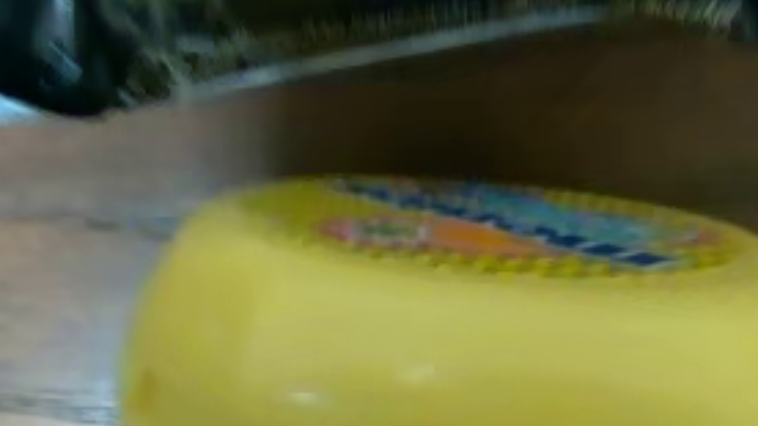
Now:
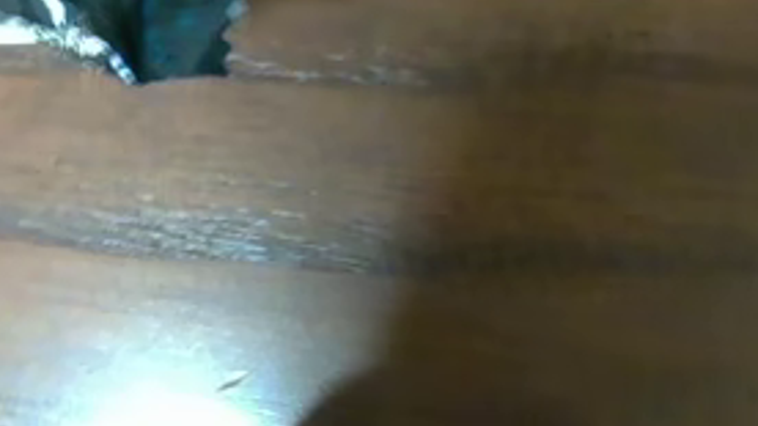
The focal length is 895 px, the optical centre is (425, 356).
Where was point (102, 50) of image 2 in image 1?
[735, 13]
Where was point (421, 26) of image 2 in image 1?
out of view
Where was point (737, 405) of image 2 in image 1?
out of view
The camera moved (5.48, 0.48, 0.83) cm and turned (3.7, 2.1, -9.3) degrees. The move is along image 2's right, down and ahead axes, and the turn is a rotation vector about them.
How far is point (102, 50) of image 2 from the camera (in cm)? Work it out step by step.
Match in image 1: (735, 13)
Lens distortion: small
With the camera's turn undone = (735, 13) rotated by (-3.7, -2.1, 9.3) degrees = (738, 131)
Shift in x = 738 − 102 = 636 px
Pixels from centre = 738 − 425 = 313 px
Depth = (focal length × move right − pixels from centre × move ahead) ÷ shift = (895 × 5.48 − 313 × 0.83) ÷ 636 = (4904.6 − 259.79) ÷ 636 = 4644.81 ÷ 636 = 7.3 cm
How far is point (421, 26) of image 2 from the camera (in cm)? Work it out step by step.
Match in image 1: out of view, so can't triangulate
Estimated depth ≈ 8.5 cm
